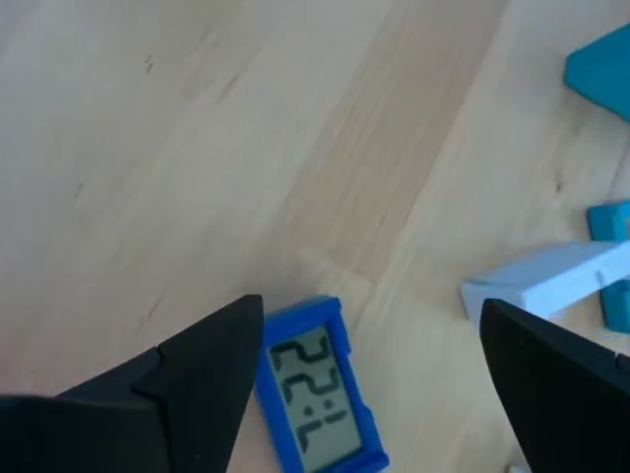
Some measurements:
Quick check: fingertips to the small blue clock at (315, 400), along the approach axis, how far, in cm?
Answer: 2.1 centimeters
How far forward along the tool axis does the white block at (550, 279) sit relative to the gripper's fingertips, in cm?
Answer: 5.1 centimeters
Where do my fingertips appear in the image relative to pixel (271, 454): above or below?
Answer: above
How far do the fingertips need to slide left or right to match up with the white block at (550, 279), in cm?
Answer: 7.4 centimeters to the right
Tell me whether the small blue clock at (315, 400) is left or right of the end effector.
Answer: left
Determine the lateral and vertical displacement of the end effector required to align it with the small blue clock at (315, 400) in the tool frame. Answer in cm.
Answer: 1.5 centimeters to the left / 4.5 centimeters down
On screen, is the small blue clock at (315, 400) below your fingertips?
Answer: yes
